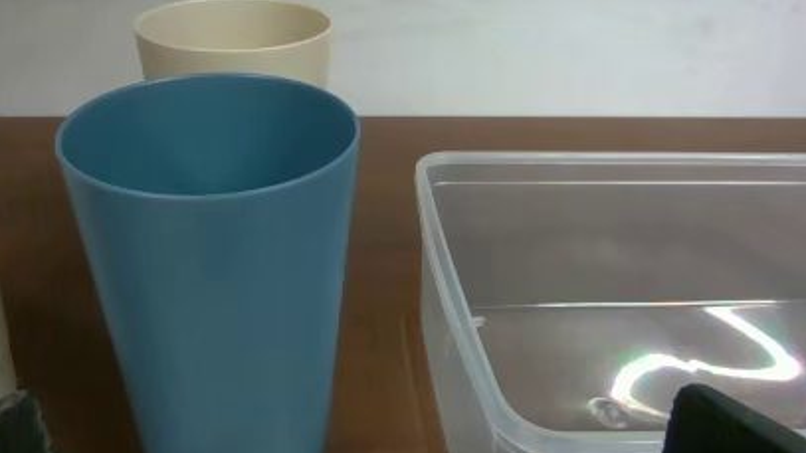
Direction to move the gripper sideways, toward the blue cup at <208, 157>: left.
the depth move for the container at <763, 275> to reach the blue cup at <208, 157>, relative to the camera, is closer
For the blue cup at <208, 157> to get to the container at <763, 275>, it must be dragged across the image to the right.
